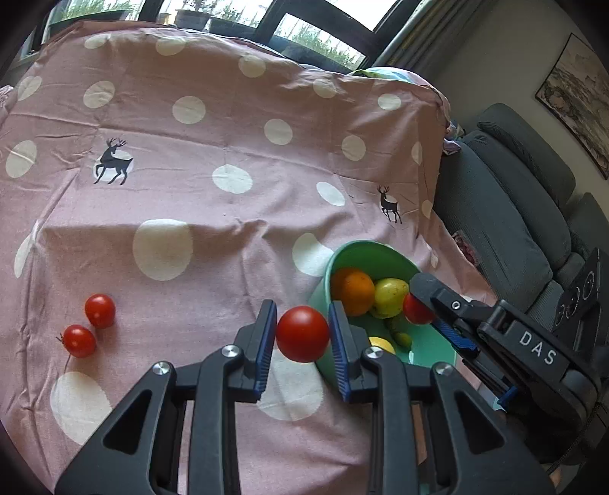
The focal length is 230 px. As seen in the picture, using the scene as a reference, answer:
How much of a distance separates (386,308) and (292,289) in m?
0.122

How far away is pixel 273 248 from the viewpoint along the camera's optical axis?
0.855 feet

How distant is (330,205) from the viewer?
416 mm

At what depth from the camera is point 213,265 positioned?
0.231m

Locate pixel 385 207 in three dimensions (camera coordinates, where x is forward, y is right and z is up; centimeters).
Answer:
(54.2, 19.6, 10.2)

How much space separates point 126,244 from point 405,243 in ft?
1.699

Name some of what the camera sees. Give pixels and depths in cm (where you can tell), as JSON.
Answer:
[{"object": "grey sofa", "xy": [514, 213]}, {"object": "red cherry tomato", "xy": [302, 334], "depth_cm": 10.5}, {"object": "green bowl", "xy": [354, 253], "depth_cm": 26.8}]

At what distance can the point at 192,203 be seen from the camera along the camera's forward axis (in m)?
0.270

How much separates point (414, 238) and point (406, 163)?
0.636 ft

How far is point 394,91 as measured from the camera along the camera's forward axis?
1.685 ft

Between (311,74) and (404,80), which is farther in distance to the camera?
(404,80)

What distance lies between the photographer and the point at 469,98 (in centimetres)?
80.4

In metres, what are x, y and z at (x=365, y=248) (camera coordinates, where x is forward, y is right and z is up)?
(0.274, 0.072, 0.001)

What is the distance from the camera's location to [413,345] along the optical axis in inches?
10.95

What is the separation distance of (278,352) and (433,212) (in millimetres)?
628

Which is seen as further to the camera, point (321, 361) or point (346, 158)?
point (346, 158)

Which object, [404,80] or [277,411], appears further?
[404,80]

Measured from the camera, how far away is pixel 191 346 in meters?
0.177
